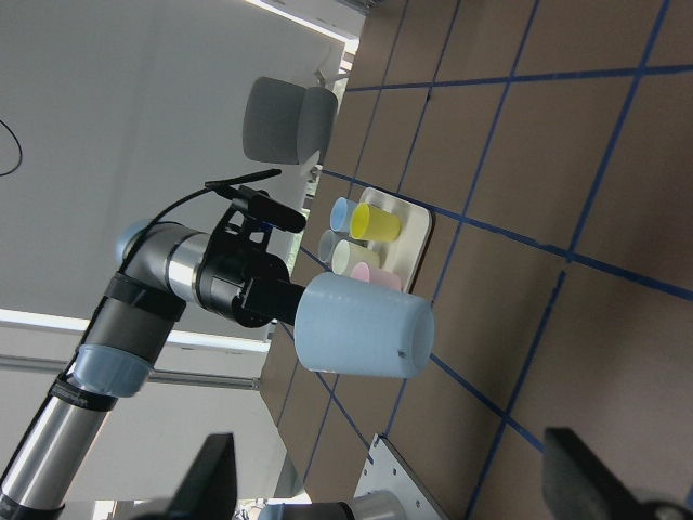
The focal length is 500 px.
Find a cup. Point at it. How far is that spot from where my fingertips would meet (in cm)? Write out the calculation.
Where the fingertips would meet: at (385, 441), depth ≈ 16.0 cm
Cup: at (364, 324), depth ≈ 35.7 cm
Ahead = object depth - fingertip depth = 35.7 - 16.0 = 19.7 cm
Right of the fingertips ≈ -0.1 cm
Down from the fingertips ≈ -1.2 cm
Total distance = √(ahead² + right² + down²) = √(19.7² + (-0.1)² + (-1.2)²) = 19.7 cm
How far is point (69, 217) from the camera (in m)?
2.206
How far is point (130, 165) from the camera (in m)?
2.244
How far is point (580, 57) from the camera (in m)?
0.701
